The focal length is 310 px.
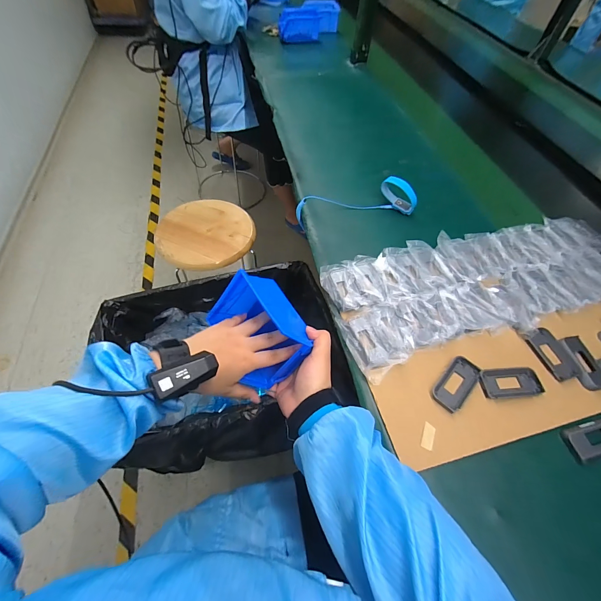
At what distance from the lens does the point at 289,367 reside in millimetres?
418

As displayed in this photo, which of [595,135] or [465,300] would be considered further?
[595,135]

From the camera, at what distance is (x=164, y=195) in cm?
165.0

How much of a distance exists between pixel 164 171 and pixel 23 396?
5.841ft

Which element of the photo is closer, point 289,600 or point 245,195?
point 289,600

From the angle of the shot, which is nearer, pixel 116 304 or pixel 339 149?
pixel 116 304

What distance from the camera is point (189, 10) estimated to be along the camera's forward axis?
3.183ft

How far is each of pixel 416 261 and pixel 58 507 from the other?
115.0 cm

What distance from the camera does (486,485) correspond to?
345 millimetres

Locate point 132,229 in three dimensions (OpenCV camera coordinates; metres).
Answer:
(-0.801, -0.340, 1.459)

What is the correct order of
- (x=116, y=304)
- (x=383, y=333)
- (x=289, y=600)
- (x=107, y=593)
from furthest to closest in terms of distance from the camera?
1. (x=116, y=304)
2. (x=383, y=333)
3. (x=289, y=600)
4. (x=107, y=593)

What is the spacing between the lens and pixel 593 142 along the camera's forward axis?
1.011 meters

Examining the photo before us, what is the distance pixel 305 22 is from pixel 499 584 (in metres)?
1.406

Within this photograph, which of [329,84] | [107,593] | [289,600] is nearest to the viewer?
[107,593]

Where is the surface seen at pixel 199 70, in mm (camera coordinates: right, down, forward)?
(-373, -849, 1127)

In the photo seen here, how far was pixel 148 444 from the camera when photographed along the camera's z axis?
475 millimetres

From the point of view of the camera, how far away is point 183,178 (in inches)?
69.36

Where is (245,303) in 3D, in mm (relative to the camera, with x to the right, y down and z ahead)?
(-87, 4, 480)

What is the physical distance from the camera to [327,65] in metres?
0.974

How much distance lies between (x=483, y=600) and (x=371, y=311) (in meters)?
0.304

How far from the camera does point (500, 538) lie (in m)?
0.319

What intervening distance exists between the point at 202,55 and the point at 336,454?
4.419 ft

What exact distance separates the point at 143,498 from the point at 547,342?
1085 millimetres
